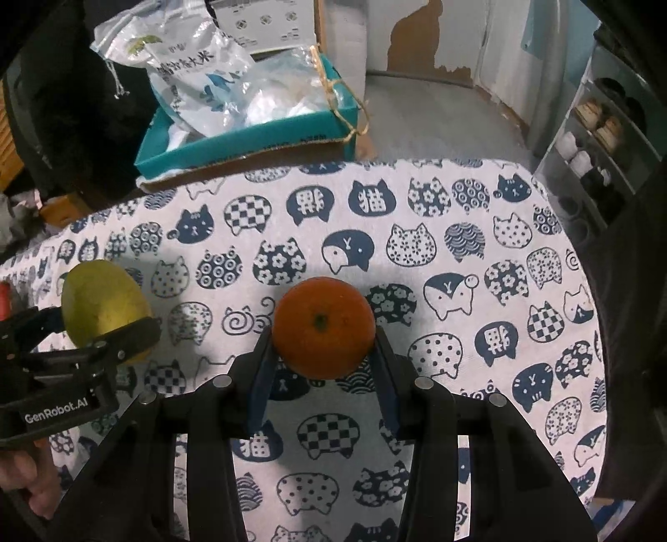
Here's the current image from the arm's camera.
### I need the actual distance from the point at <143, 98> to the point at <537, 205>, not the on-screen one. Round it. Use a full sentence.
From the point at <143, 98> to the point at <537, 205> it is 64 cm.

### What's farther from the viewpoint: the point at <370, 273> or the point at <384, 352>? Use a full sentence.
Of the pair the point at <370, 273> and the point at <384, 352>, the one farther out is the point at <370, 273>.

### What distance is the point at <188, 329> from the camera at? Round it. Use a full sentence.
Seen from the camera, the point at <188, 329> lies at a depth of 18 cm.

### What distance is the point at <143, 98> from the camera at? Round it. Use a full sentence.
Along the camera's viewing axis, the point at <143, 98> is 33 cm out.

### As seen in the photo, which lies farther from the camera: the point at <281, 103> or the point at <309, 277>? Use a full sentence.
Between the point at <309, 277> and the point at <281, 103>, the one that lies farther from the camera is the point at <281, 103>.

